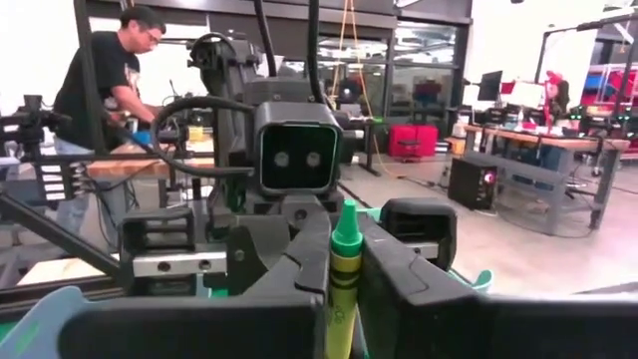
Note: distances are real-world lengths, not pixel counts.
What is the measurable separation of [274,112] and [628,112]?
4.468 meters

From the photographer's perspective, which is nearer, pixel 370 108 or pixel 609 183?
pixel 609 183

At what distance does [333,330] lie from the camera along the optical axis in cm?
9.6

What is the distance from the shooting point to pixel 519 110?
3184mm

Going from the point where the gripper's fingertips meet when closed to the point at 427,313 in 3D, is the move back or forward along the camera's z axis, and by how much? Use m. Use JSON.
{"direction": "back", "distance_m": 0.057}

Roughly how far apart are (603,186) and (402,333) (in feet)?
13.010

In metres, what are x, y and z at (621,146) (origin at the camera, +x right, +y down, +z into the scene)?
(2.696, -0.272, 2.840)

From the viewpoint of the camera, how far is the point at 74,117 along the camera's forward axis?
62.69 inches

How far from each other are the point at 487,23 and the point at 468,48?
437mm

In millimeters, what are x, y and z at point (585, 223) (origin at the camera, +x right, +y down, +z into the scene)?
(2594, 453, 3095)

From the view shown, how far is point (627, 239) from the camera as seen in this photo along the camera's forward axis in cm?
277.5

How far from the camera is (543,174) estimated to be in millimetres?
3030

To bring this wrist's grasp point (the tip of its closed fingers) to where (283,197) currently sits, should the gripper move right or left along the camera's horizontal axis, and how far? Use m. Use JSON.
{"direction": "left", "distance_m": 0.030}

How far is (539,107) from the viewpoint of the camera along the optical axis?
312.4 centimetres

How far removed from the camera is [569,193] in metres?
3.168

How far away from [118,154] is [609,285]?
10.075ft

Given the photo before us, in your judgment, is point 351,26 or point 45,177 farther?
point 351,26

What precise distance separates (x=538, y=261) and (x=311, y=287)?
115.28 inches

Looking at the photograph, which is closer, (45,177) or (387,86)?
(45,177)

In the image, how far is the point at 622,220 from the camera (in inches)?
125.49

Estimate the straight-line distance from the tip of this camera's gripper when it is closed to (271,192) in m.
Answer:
0.091

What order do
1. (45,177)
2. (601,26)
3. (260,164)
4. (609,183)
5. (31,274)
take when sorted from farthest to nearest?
(601,26), (609,183), (45,177), (31,274), (260,164)

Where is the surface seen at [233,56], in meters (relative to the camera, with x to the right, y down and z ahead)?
(-0.099, -0.143, 0.383)

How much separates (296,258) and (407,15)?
18.357 ft

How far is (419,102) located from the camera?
5221mm

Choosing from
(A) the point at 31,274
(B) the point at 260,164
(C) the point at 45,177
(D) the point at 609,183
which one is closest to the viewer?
(B) the point at 260,164

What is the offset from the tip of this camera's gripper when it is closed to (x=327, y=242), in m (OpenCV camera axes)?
(-0.008, -0.002, -0.026)
